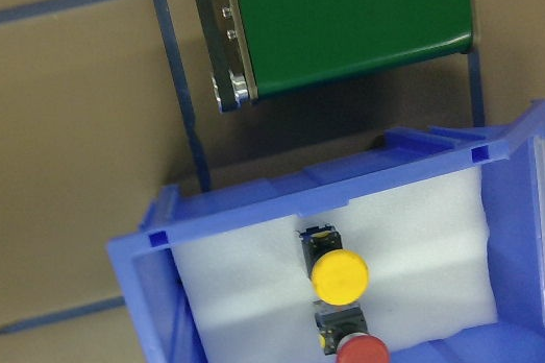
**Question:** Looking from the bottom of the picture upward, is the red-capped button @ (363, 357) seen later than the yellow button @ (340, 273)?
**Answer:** no

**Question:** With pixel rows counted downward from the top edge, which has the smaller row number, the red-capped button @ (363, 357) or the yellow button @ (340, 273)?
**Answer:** the yellow button

